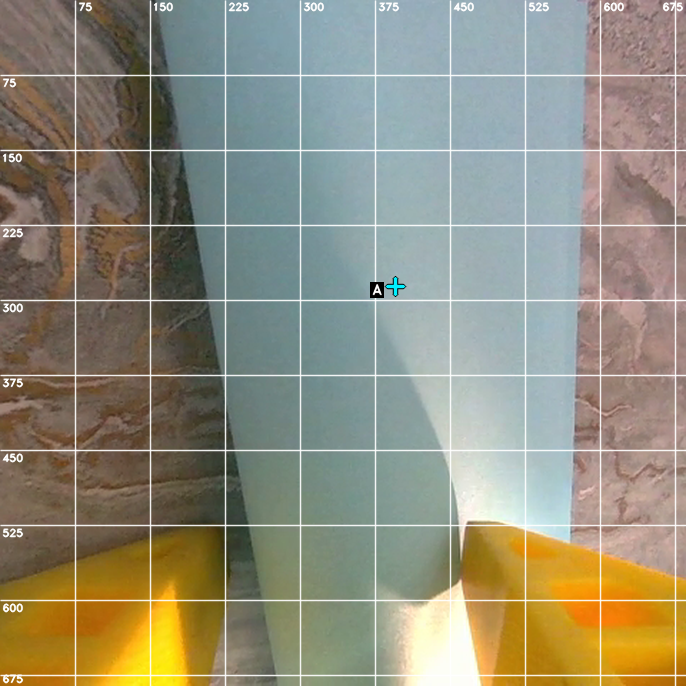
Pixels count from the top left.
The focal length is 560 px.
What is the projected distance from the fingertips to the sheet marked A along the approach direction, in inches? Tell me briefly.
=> Roughly 0.4 inches ahead of the tips.
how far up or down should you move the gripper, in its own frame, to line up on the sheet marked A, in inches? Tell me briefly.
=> Nudge it 1.7 inches up.
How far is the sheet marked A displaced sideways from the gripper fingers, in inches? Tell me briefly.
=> Maybe 0.3 inches right.
